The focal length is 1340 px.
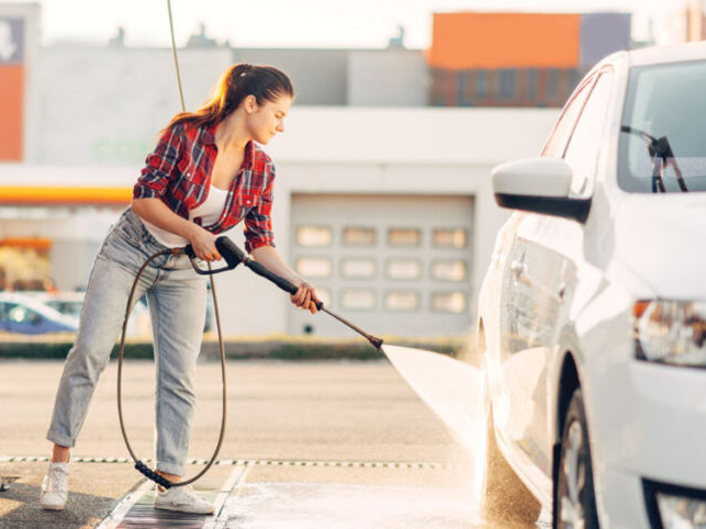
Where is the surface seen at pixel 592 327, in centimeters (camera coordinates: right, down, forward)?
(59, 15, 329)

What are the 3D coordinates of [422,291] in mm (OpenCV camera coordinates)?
(1493, 581, 28989)

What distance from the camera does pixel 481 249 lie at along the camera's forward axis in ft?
93.0

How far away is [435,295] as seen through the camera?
95.2 ft

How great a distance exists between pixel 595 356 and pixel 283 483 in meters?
3.45

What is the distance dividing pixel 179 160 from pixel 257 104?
0.39m

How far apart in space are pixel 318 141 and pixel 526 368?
2513cm

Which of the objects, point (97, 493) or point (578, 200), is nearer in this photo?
point (578, 200)

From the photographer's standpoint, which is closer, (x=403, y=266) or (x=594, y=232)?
(x=594, y=232)

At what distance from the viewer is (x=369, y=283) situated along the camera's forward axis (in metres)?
28.9

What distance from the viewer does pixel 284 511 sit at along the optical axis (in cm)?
565

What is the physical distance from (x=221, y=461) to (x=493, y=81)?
2645 centimetres

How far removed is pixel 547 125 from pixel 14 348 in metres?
14.7

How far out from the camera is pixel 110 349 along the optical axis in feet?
18.4

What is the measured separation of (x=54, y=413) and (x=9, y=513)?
0.45 meters

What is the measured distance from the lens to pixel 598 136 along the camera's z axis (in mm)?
4123

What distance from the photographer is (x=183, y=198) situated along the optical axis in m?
5.41

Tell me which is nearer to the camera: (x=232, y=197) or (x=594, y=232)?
(x=594, y=232)

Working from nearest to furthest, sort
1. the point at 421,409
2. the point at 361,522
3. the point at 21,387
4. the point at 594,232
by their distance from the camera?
1. the point at 594,232
2. the point at 361,522
3. the point at 421,409
4. the point at 21,387

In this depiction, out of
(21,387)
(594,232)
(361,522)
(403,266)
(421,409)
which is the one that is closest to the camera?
(594,232)

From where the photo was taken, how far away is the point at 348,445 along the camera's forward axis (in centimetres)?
832

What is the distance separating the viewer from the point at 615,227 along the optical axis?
11.4 ft

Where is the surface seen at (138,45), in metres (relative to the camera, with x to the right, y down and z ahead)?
(-6.56, -6.72, 41.14)
